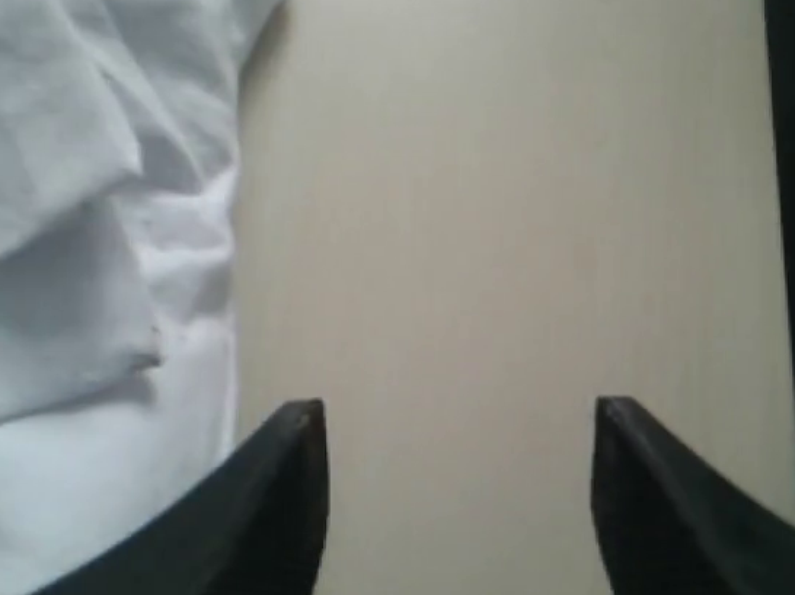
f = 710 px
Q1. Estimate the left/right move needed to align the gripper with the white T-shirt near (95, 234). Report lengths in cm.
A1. left by 8.4cm

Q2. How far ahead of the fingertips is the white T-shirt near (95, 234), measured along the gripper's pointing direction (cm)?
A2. 5.6cm

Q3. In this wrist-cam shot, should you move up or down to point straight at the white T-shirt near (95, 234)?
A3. up

